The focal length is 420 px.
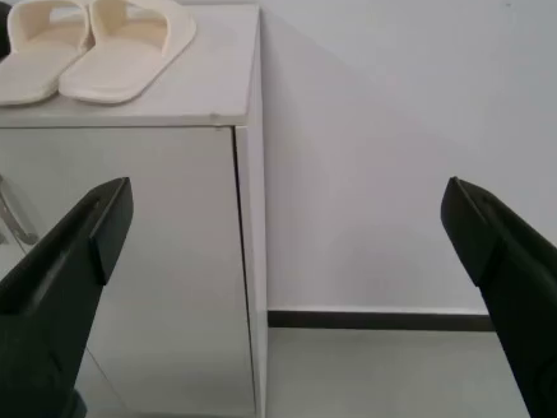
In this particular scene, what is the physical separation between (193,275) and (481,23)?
455mm

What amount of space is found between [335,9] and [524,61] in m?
0.253

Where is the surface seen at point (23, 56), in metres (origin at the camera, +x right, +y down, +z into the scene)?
(-0.239, -0.143, 0.380)

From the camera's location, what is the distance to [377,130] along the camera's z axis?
0.609m

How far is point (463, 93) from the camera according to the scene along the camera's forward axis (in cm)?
57.2

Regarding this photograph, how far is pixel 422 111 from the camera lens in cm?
58.9

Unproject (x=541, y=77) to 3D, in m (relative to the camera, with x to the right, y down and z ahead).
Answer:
(0.342, -0.172, 0.554)

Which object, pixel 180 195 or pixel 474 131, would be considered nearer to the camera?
pixel 180 195

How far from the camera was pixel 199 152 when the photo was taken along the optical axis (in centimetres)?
35.6

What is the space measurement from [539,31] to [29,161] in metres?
0.586

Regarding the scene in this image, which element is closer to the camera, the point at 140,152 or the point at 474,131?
the point at 140,152

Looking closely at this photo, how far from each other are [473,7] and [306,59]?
20.4cm

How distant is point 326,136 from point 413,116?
0.406 feet

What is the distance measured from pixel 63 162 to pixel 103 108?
64 millimetres

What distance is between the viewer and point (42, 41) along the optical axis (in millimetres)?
399

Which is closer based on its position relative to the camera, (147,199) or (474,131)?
(147,199)

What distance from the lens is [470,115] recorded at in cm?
59.2

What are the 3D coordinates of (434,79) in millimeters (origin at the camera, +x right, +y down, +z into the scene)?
(205, -171, 559)

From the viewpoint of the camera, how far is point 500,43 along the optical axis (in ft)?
1.728

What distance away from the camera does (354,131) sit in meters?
0.611

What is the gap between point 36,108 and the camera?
13.42 inches
